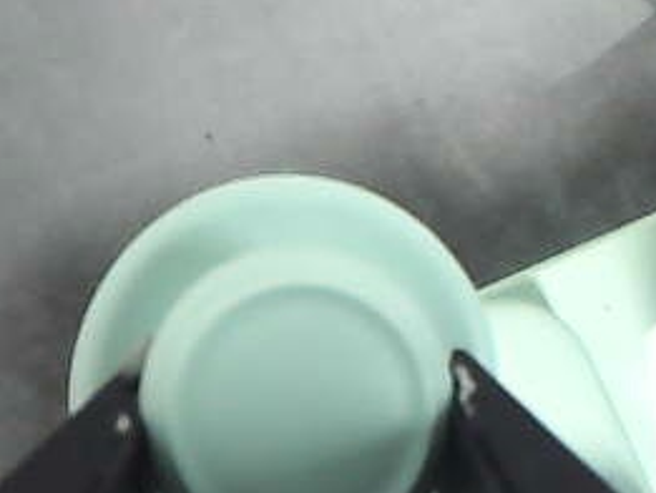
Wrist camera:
[request] Camera-to-spot at pixel <109, 448> range (centimetres)? No need to be exact.
[reply] 10
[request] Please determine how far apart the spot at pixel <355, 31> and the spot at pixel <375, 132> are. I need it in centimetres. No need to be exact.
[reply] 4
[request] Range to the spot at pixel <126, 38> (centimetres)? No need to be exact.
[reply] 40
[request] How much distance separates the camera from the spot at pixel <164, 101> (centimetres)? No need to be exact.
[reply] 40
[request] Does the spot at pixel <355, 31> lie beyond 86 centimeters of the camera? (Y/N)
[reply] N
[request] distance from camera to the spot at pixel <23, 187> (centimetres)? No need to be exact.
[reply] 39
